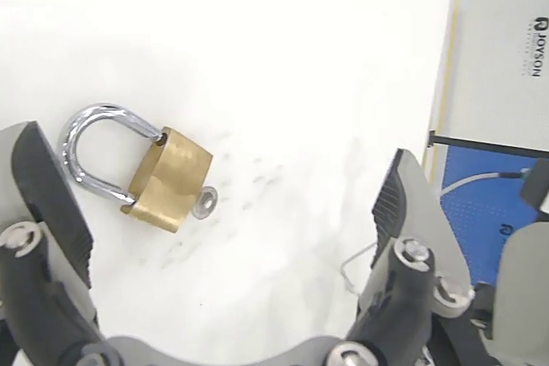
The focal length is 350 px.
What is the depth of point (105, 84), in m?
0.15
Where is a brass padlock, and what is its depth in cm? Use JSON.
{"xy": [165, 190], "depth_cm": 16.8}
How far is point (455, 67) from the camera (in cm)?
267.3
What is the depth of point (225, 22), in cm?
19.2
